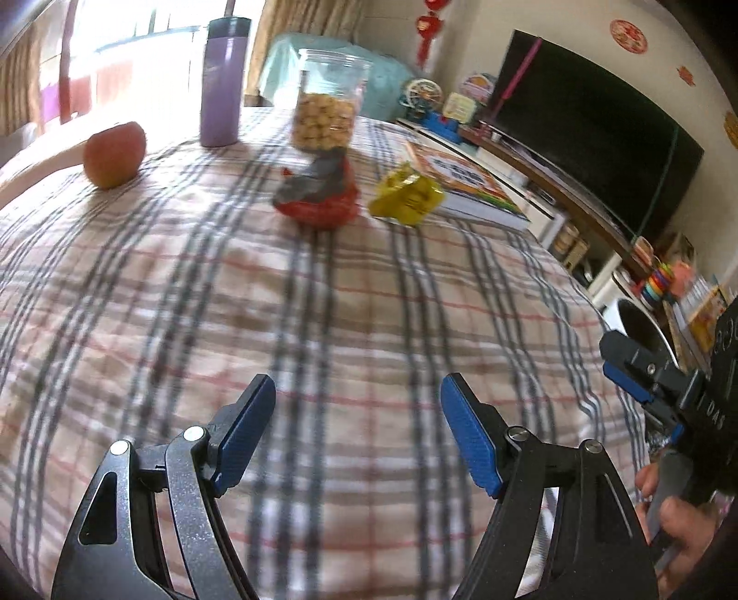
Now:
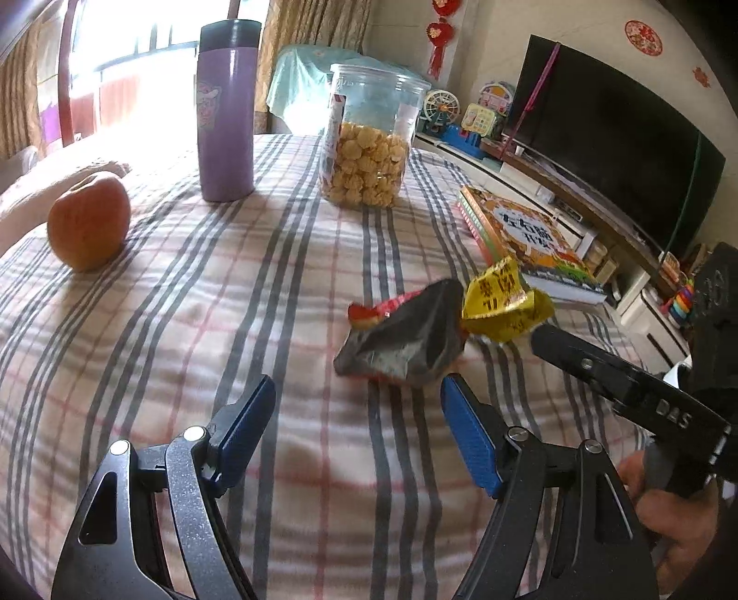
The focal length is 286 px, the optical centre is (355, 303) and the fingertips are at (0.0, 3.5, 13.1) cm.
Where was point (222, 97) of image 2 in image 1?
[220, 72]
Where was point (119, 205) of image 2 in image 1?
[139, 141]
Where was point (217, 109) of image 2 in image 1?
[216, 80]
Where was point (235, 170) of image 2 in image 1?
[227, 125]
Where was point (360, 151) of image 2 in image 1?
[318, 110]
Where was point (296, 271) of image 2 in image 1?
[261, 180]
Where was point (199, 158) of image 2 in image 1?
[201, 117]
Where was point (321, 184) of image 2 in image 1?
[290, 136]
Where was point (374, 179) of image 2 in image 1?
[328, 130]
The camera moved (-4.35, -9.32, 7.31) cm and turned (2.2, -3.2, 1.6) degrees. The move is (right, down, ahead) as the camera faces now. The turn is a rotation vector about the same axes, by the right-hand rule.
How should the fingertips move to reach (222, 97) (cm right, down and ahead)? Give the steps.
In image 1: (220, 72)
Lens distortion: too large to triangulate
Depth ≈ 19.1 cm
Right of the camera ≈ -12.3 cm
Down from the camera ≈ -19.1 cm
From the fingertips = (right, down, depth) - fingertips = (-12.3, -19.1, 19.1) - (0.0, 3.5, 13.1) = (-12.3, -22.6, 6.0) cm
Between the fingers? no
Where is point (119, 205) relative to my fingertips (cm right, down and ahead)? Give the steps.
In image 1: (139, 141)
Lens distortion: too large to triangulate
Depth ≈ 17.4 cm
Right of the camera ≈ -20.6 cm
Down from the camera ≈ -8.6 cm
From the fingertips = (right, down, depth) - fingertips = (-20.6, -8.6, 17.4) - (0.0, 3.5, 13.1) = (-20.6, -12.1, 4.3) cm
Between the fingers? no
